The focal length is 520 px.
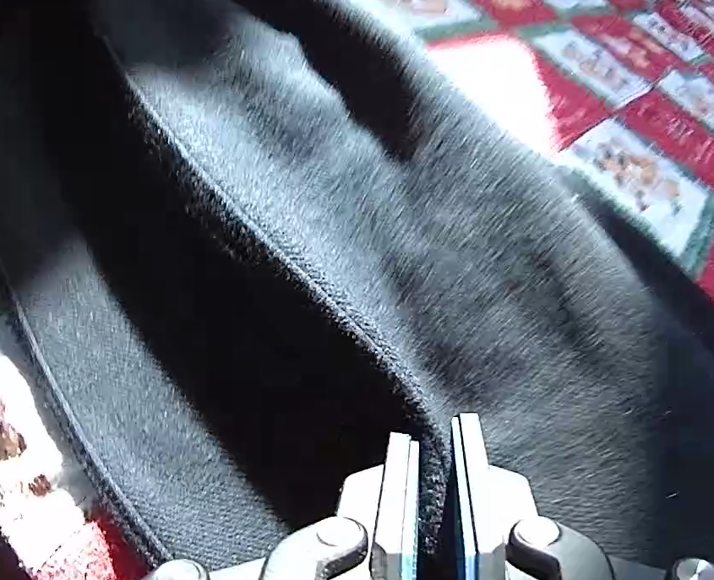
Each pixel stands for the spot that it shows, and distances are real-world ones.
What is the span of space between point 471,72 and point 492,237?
0.130m

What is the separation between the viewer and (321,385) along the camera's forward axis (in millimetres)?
124

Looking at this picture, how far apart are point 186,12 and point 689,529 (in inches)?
9.46

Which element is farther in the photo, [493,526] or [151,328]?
[151,328]

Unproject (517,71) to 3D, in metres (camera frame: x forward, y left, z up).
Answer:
(0.248, -0.082, 0.116)

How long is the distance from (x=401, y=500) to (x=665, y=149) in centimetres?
25.9

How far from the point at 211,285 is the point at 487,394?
0.077 m

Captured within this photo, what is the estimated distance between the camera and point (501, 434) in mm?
119

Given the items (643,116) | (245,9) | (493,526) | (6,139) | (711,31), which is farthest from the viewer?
(711,31)

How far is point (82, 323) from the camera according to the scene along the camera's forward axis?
0.133m

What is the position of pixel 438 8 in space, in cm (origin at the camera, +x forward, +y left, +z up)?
(26.3, -4.2, 16.2)

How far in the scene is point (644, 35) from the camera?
1.271ft

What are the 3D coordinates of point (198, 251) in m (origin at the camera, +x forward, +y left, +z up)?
(0.138, 0.044, 0.011)

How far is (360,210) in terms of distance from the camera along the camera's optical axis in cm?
14.5

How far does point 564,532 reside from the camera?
70mm

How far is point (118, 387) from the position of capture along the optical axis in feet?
0.410

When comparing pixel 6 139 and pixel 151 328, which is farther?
pixel 6 139

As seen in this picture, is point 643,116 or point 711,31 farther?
point 711,31

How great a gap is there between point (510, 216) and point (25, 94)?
18.9cm

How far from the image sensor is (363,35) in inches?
6.67

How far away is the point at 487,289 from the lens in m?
0.135

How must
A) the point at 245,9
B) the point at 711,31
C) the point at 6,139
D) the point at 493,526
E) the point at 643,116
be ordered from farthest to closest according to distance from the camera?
the point at 711,31 > the point at 643,116 > the point at 245,9 > the point at 6,139 > the point at 493,526

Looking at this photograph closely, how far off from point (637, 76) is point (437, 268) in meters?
0.287
